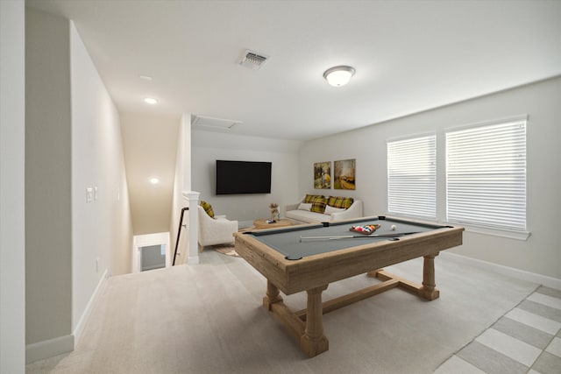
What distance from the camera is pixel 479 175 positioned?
3.38 meters

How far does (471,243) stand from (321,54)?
11.5 ft

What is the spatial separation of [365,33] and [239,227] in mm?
5476

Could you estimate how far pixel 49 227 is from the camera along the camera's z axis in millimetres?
1676

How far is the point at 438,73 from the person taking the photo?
8.52 feet

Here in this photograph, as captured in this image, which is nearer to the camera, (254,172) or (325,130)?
(325,130)

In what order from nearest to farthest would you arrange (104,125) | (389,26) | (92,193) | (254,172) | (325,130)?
(389,26) < (92,193) < (104,125) < (325,130) < (254,172)

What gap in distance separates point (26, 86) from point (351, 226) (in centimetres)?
308

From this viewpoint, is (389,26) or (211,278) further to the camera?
(211,278)

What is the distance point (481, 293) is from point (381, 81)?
273 centimetres

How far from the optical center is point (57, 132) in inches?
66.9

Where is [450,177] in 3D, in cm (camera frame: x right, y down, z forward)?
(274, -16, 373)

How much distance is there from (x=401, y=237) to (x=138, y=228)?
621 centimetres

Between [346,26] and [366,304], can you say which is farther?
[366,304]

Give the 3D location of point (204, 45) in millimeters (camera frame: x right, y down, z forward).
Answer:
(-675, -1264, 2053)

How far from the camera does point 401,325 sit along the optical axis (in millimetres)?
2057

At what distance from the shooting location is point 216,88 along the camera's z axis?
3.02 meters

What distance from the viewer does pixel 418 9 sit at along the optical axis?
1.63m

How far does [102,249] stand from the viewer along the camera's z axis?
8.92 feet

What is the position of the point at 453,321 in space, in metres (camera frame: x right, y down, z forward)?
(1.57, 1.23, 2.10)

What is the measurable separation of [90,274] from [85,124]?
143 cm

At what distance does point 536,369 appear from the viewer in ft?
5.25

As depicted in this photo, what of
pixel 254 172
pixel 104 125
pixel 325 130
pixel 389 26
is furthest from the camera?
pixel 254 172
